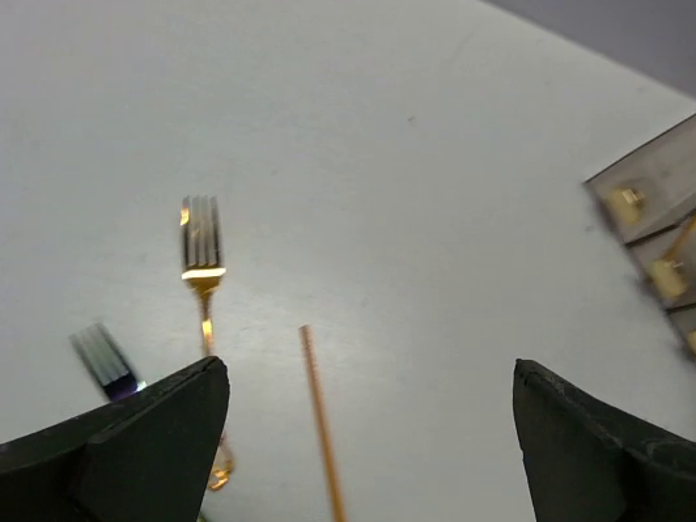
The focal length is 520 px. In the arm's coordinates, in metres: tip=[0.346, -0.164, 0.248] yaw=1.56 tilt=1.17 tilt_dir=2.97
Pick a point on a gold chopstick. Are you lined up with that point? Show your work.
Gold chopstick: at (326, 452)
Where the gripper would land if lowered straight down: (258, 413)
Error right in the image ≈ 0.050 m
Error up in the image ≈ -0.026 m
Image right, in the arm's axes = (cos(yaw), sin(yaw)) = (cos(1.56), sin(1.56)) = (0.011, 1.000)
Image up, in the arm's axes = (-sin(yaw), cos(yaw)) = (-1.000, 0.011)
Move = error right * image right + error up * image up = 0.050 * (0.011, 1.000) + (-0.026) * (-1.000, 0.011) = (0.027, 0.050) m
New position = tip + move = (0.346, -0.164) + (0.027, 0.050) = (0.373, -0.114) m
Distance to move = sqrt(0.027^2 + 0.050^2) = 0.057 m
Lined up (within 0.02 m)? 0.057 >= 0.02, so no
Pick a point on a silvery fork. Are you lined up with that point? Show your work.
Silvery fork: at (105, 360)
Where the gripper would land if lowered straight down: (258, 413)
Error right in the image ≈ -0.103 m
Error up in the image ≈ 0.032 m
Image right, in the arm's axes = (cos(yaw), sin(yaw)) = (cos(1.56), sin(1.56)) = (0.011, 1.000)
Image up, in the arm's axes = (-sin(yaw), cos(yaw)) = (-1.000, 0.011)
Move = error right * image right + error up * image up = -0.103 * (0.011, 1.000) + 0.032 * (-1.000, 0.011) = (-0.033, -0.103) m
New position = tip + move = (0.346, -0.164) + (-0.033, -0.103) = (0.313, -0.267) m
Distance to move = sqrt((-0.033)^2 + (-0.103)^2) = 0.108 m
Lined up (within 0.02 m)? 0.108 >= 0.02, so no
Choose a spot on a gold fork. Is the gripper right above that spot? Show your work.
Gold fork: at (203, 262)
Where the gripper would land if lowered straight down: (258, 413)
Error right in the image ≈ -0.048 m
Error up in the image ≈ 0.106 m
Image right, in the arm's axes = (cos(yaw), sin(yaw)) = (cos(1.56), sin(1.56)) = (0.011, 1.000)
Image up, in the arm's axes = (-sin(yaw), cos(yaw)) = (-1.000, 0.011)
Move = error right * image right + error up * image up = -0.048 * (0.011, 1.000) + 0.106 * (-1.000, 0.011) = (-0.107, -0.047) m
New position = tip + move = (0.346, -0.164) + (-0.107, -0.047) = (0.239, -0.211) m
Distance to move = sqrt((-0.107)^2 + (-0.047)^2) = 0.117 m
Lined up (within 0.02 m)? 0.117 >= 0.02, so no
